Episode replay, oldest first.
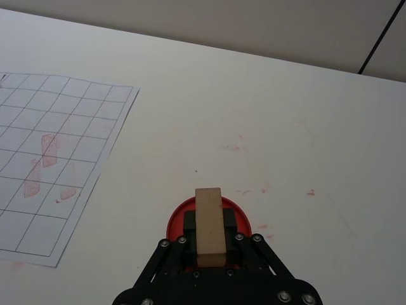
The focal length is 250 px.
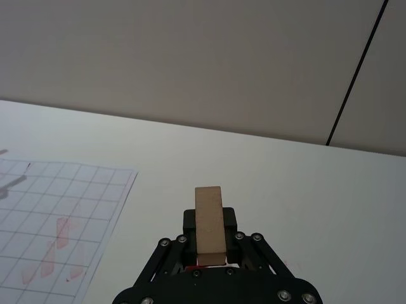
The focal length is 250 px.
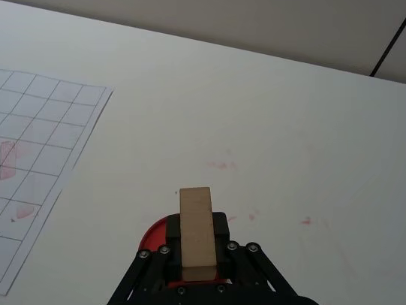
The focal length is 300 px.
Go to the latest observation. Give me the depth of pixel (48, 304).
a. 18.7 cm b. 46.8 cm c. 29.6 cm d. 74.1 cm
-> a.
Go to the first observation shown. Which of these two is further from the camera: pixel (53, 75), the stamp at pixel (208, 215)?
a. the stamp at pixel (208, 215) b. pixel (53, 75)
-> b.
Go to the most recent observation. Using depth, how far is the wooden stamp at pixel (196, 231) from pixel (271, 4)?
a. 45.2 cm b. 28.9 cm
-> b.
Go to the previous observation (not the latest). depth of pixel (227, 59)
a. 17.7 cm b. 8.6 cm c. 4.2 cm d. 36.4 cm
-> d.
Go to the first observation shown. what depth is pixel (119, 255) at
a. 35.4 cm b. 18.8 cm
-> b.
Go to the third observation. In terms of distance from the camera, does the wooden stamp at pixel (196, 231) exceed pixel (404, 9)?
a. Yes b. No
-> b.
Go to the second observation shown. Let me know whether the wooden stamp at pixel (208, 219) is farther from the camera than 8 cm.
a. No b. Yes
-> b.
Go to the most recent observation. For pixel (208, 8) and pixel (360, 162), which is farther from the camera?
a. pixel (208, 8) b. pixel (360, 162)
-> a.
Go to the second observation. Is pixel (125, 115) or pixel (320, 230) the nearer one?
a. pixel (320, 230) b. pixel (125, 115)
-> a.
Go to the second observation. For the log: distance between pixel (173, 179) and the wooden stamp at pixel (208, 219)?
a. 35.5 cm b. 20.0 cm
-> b.
